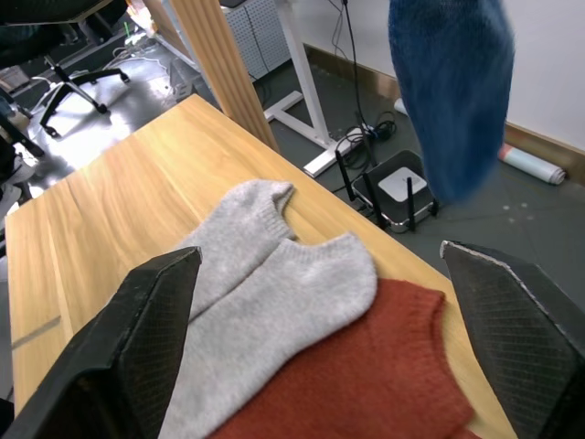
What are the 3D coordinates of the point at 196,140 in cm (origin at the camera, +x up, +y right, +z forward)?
(9.5, -11.8, 43.9)

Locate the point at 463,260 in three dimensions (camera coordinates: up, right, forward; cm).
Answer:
(-1.2, 4.6, 9.5)

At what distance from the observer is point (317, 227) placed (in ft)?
0.956

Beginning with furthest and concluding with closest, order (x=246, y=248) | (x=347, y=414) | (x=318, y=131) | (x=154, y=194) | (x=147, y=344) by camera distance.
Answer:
1. (x=318, y=131)
2. (x=154, y=194)
3. (x=246, y=248)
4. (x=347, y=414)
5. (x=147, y=344)

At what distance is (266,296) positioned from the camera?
26.2cm

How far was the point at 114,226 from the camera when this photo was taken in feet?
1.250

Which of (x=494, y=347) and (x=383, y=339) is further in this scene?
(x=383, y=339)

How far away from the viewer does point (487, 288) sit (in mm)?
81

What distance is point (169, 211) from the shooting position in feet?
1.206

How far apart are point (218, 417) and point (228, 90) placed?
354 millimetres

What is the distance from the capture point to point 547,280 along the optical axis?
0.230ft

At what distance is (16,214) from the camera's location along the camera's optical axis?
0.447 m

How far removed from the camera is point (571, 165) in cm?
91.3

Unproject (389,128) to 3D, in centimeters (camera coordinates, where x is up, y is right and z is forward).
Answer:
(31.2, 34.3, 125.1)

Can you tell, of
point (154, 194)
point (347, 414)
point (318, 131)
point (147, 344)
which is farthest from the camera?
point (318, 131)

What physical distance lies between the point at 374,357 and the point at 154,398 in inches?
6.90

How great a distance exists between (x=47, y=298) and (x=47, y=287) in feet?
0.045

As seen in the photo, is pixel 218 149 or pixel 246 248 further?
pixel 218 149

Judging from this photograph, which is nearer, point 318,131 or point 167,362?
point 167,362

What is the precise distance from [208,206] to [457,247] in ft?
0.942

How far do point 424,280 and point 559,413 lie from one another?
0.178 meters

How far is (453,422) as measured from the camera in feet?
0.595

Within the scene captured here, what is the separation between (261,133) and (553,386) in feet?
1.522
